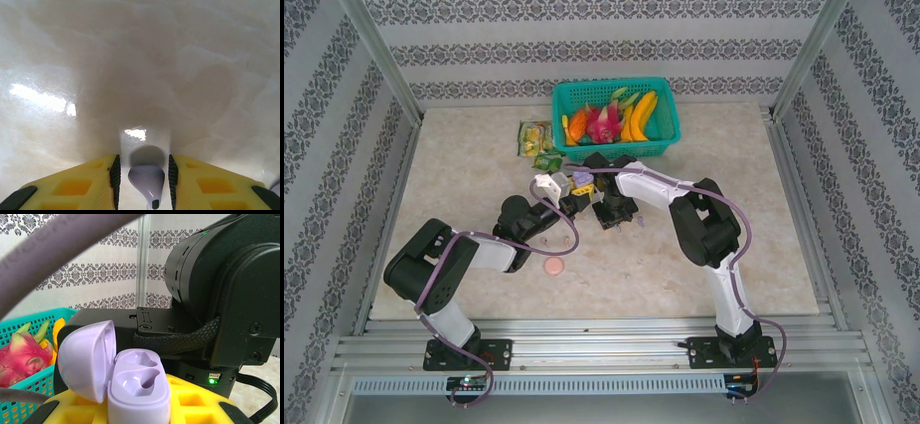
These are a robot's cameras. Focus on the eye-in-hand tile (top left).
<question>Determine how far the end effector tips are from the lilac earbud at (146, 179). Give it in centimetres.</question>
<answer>0.7</answer>
